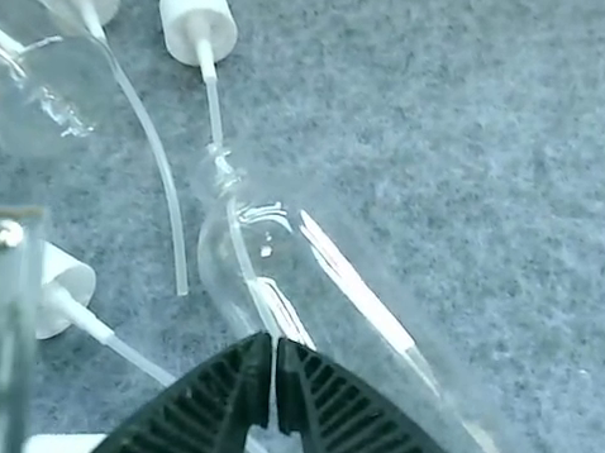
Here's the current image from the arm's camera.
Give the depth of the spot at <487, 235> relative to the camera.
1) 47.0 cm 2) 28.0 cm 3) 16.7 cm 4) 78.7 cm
3
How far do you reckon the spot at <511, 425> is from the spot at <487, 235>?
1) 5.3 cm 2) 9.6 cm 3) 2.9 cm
1
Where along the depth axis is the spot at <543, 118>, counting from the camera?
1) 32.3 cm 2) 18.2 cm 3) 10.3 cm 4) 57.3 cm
2
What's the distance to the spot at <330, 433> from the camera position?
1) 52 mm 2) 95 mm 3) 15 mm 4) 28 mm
2
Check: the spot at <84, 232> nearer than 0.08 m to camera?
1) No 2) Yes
1
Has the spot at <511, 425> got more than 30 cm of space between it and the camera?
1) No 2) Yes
1
